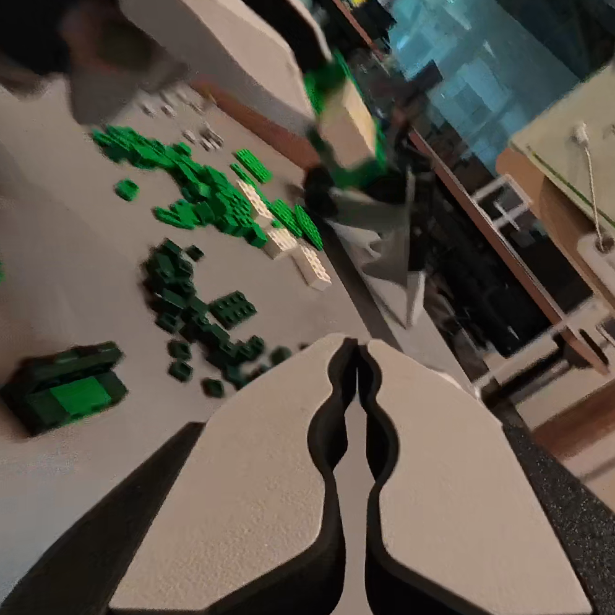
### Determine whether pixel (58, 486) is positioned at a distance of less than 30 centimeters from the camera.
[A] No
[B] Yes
[B] Yes

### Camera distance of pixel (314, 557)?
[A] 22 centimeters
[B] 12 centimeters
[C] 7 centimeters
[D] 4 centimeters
[C] 7 centimeters

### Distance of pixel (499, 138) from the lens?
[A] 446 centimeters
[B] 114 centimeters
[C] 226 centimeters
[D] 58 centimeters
[A] 446 centimeters

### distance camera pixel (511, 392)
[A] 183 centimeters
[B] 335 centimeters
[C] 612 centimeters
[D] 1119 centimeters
[A] 183 centimeters

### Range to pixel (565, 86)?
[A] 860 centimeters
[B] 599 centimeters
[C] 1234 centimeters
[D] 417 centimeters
[D] 417 centimeters

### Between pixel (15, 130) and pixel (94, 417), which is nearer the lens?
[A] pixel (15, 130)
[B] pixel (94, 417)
[B] pixel (94, 417)

